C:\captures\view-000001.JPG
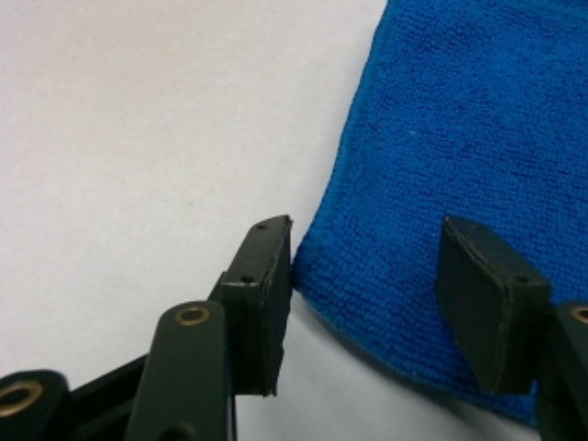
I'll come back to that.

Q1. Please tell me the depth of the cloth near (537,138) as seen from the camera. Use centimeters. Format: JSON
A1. {"value_cm": 11.5}

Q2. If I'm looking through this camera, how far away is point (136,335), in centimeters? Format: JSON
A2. {"value_cm": 12.3}

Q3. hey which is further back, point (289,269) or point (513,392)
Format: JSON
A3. {"value": "point (289,269)"}

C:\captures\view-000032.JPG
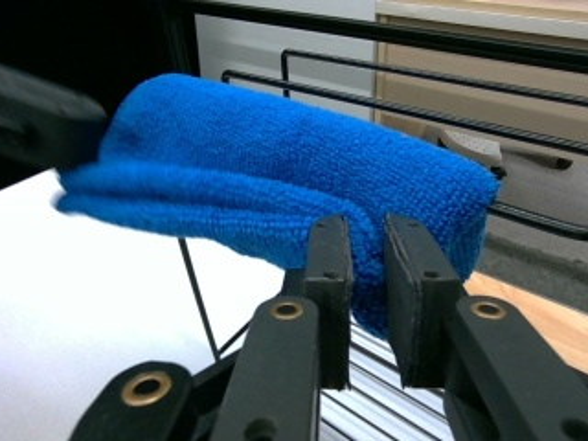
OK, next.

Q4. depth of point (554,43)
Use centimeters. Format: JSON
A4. {"value_cm": 102.1}

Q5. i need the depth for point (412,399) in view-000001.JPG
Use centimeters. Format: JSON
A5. {"value_cm": 10.1}

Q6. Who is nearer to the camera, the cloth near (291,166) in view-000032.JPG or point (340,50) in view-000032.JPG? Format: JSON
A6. {"value": "cloth near (291,166) in view-000032.JPG"}

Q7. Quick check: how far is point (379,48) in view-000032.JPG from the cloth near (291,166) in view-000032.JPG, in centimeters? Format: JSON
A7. {"value_cm": 143.3}

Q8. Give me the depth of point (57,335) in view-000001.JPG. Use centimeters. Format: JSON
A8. {"value_cm": 12.7}

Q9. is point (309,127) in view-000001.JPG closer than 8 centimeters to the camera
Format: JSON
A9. {"value": false}

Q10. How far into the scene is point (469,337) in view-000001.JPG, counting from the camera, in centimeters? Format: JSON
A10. {"value_cm": 7.6}

